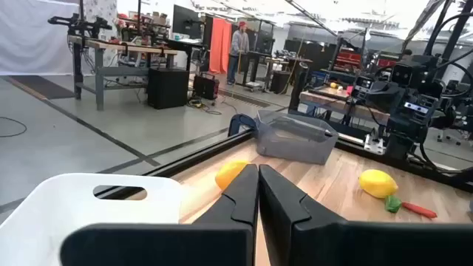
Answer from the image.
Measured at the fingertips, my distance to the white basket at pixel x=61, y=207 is twenty-five centimetres.
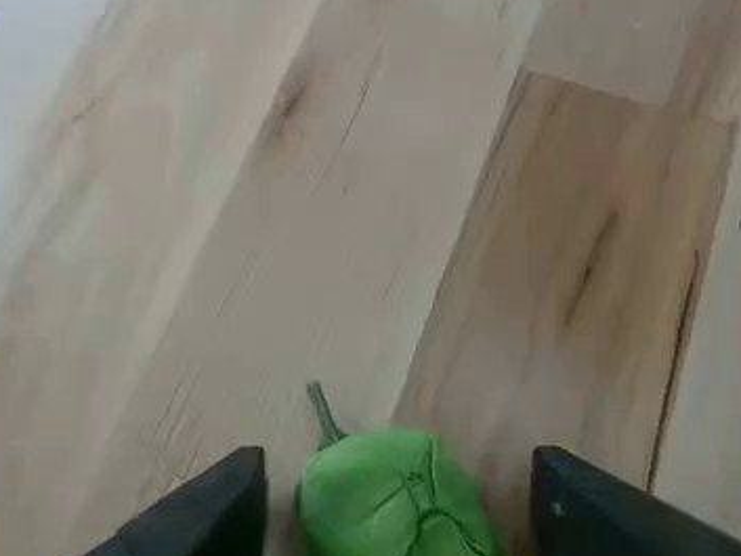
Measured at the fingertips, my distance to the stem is two centimetres.
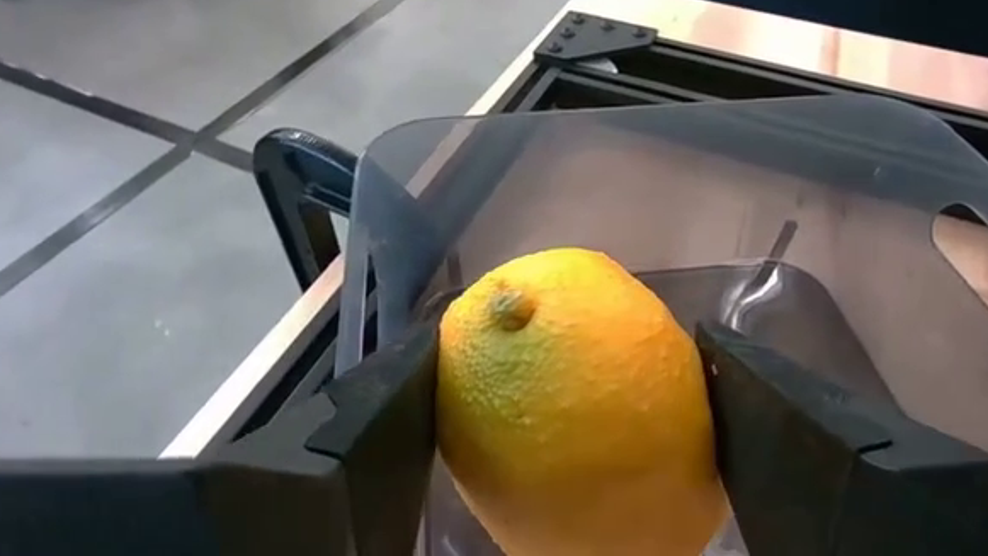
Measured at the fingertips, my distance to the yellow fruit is three centimetres.
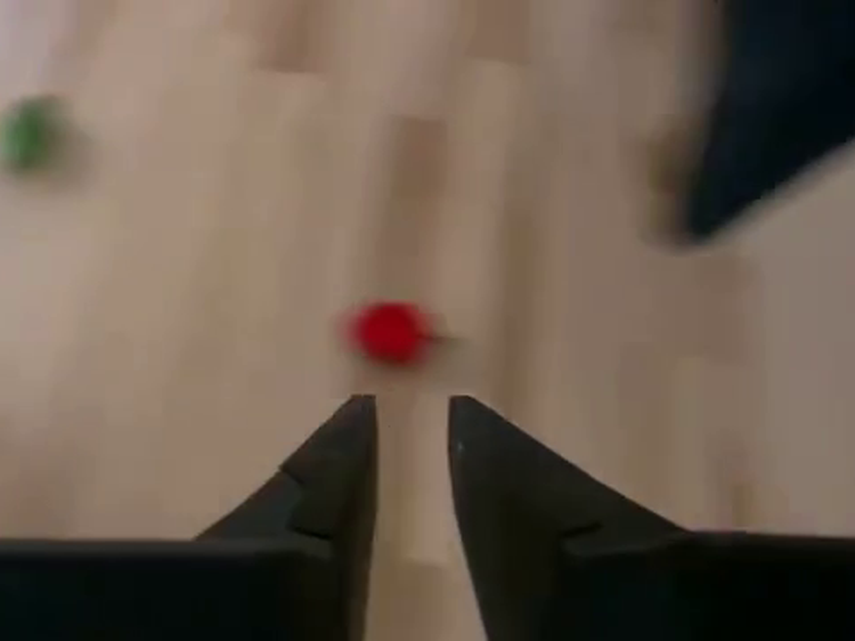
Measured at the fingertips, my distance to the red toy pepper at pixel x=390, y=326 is fifteen centimetres.
